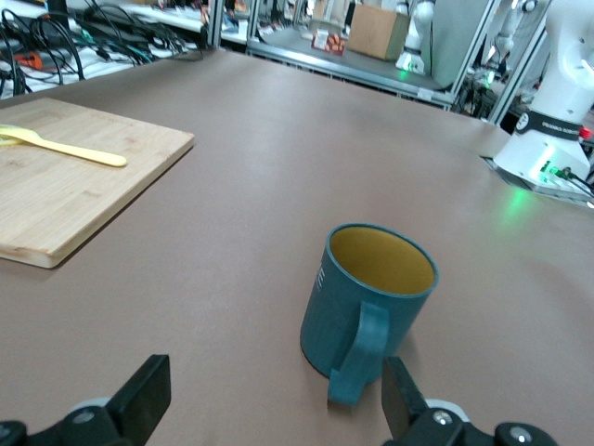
Right or left: which way to slide the gripper toward the cup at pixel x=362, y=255? Answer: right
How far to go forward till I'm level with the wooden cutting board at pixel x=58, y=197 (centimeters)? Just the number. Answer: 18.7
Please estimate how far the cup lies ahead of the gripper tips along its pointing axis. Give it in centimeters. Just the number. Answer: 12.7
